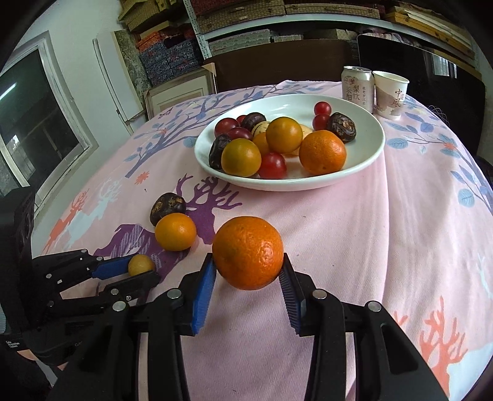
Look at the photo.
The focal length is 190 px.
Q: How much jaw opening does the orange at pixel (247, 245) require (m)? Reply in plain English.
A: From the image, the width of the orange at pixel (247, 245) is estimated at 0.039 m.
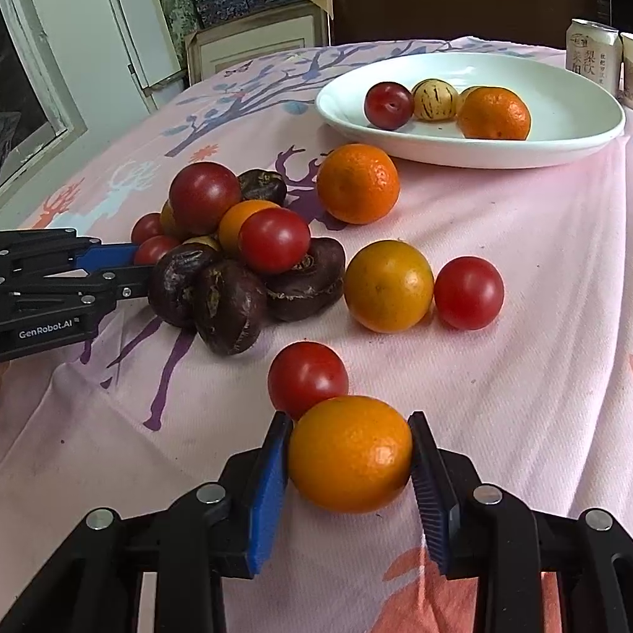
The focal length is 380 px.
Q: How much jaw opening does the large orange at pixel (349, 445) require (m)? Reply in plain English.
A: From the image, the width of the large orange at pixel (349, 445) is estimated at 0.033 m.
